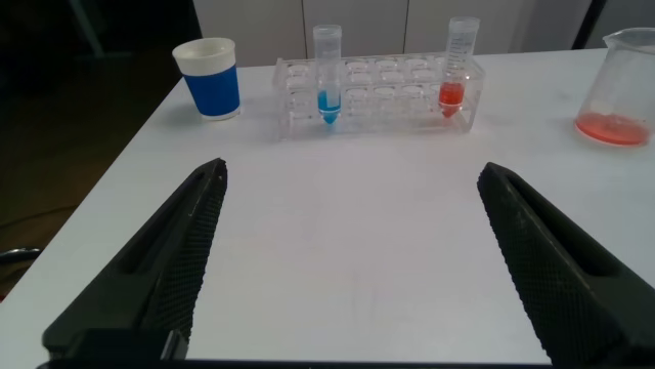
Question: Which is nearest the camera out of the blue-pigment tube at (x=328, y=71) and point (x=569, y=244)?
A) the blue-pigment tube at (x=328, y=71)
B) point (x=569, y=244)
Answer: B

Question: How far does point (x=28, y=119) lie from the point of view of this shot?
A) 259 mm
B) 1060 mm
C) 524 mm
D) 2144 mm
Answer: D

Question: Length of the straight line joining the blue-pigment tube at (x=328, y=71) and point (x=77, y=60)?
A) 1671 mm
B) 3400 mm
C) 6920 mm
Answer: B

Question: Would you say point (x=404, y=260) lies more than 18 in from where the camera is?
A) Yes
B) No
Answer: B

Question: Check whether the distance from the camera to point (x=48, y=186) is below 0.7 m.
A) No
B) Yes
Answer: A

